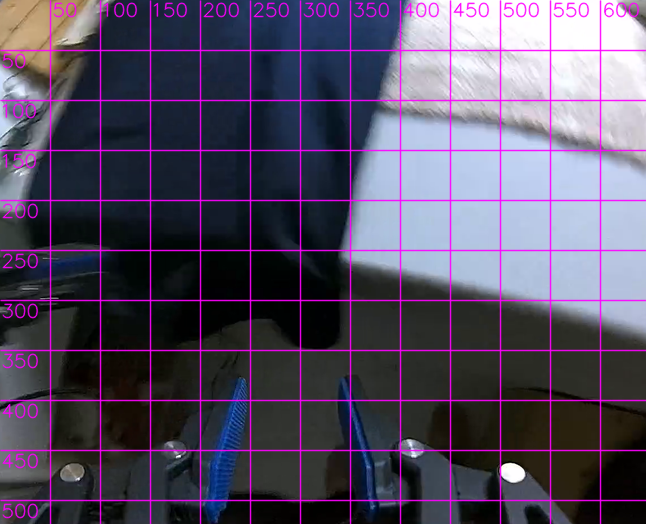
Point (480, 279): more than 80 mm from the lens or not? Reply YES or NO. YES
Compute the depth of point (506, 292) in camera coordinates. 113 mm
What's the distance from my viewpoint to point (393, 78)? 161 mm
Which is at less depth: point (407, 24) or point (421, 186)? Point (421, 186)
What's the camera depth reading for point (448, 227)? 130 mm
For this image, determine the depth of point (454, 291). 123 mm
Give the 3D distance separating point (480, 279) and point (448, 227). 25 mm
